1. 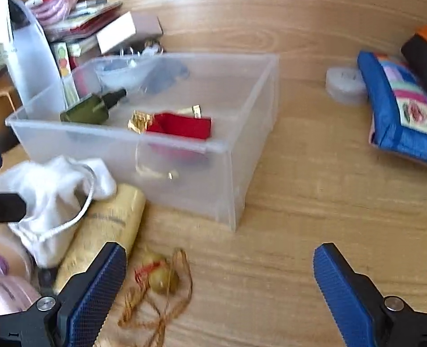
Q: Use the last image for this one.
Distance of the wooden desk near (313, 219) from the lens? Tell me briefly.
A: Roughly 20.2 cm from the viewpoint.
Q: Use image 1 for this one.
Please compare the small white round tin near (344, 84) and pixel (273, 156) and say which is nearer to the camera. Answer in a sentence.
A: Pretty sure it's pixel (273, 156).
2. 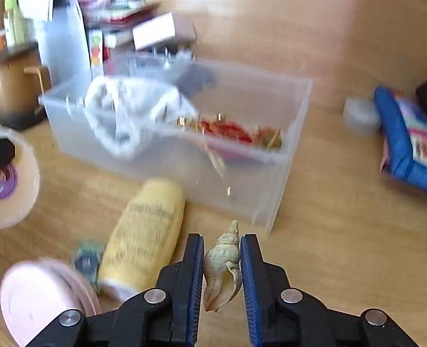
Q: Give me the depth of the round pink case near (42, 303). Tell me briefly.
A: Estimated at 11.0 cm.
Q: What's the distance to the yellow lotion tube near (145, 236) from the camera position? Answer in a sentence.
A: The depth is 18.2 cm.
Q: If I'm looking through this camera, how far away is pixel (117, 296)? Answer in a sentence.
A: That's 16.3 cm.
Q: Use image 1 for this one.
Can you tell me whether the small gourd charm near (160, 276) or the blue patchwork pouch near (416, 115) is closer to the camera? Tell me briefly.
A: Looks like the small gourd charm.
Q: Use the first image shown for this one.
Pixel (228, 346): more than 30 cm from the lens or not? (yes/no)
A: No
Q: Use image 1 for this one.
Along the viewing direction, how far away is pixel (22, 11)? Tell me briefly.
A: Depth: 26.8 cm.
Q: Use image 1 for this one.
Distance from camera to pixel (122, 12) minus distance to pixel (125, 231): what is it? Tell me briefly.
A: 20.2 cm, approximately.
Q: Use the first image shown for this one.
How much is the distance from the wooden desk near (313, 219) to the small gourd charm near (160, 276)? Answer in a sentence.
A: It's about 12.1 cm.
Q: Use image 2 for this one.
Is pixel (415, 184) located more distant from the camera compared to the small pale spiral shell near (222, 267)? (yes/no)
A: Yes
